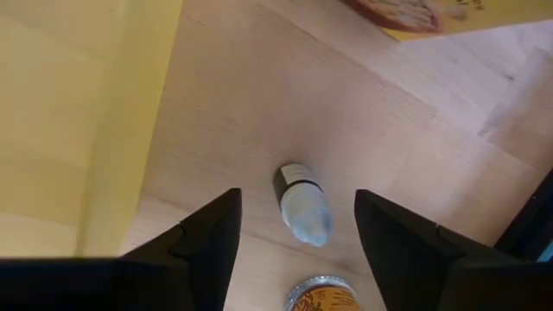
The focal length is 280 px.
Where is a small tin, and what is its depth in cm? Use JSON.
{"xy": [324, 293], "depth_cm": 13.9}
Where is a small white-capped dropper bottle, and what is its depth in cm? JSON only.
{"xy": [304, 206], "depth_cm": 9.5}
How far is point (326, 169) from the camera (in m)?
0.135
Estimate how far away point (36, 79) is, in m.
0.109
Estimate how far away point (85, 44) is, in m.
0.108
